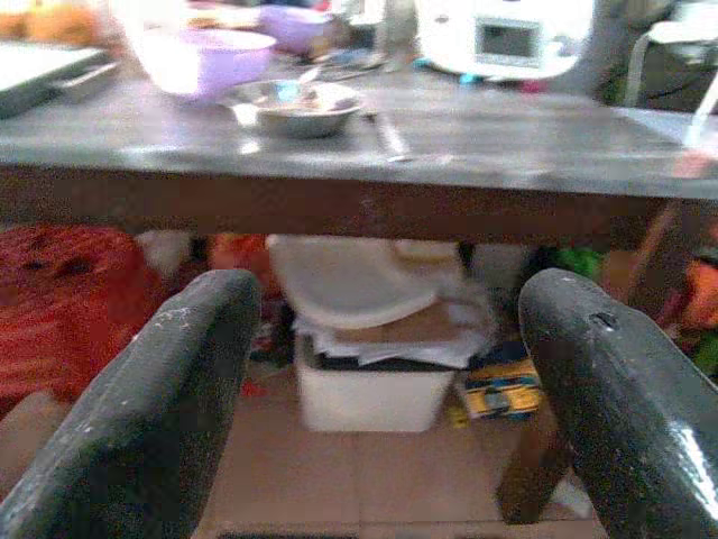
[request] 40 centimetres — is pixel 609,275 closer than that to the camera?
[reply] no
[request] How far away does pixel 362,519 sit from the point where this was shot? Answer in centimetres. Round it. Write numbers in words.
[reply] eighty-seven centimetres
[request] Is it pixel 177,474 or pixel 212,147 that's closer to the camera?
[reply] pixel 177,474
[request] Which one is farther, camera-wise: pixel 629,458 or pixel 491,190?
[reply] pixel 491,190
